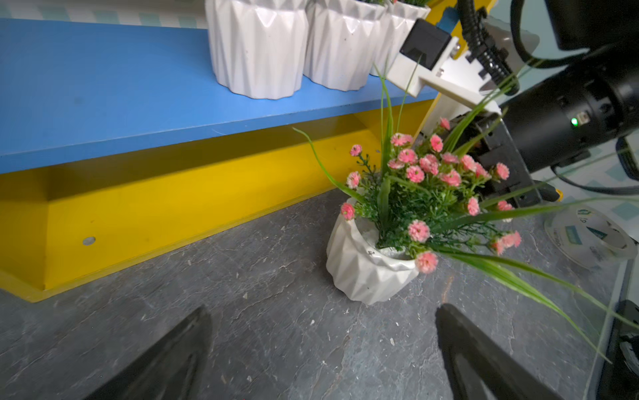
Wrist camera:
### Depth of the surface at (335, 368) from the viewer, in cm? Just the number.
21.3

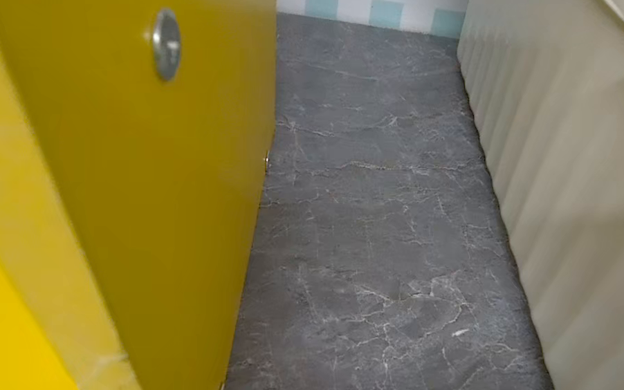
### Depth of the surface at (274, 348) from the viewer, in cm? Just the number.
19.6

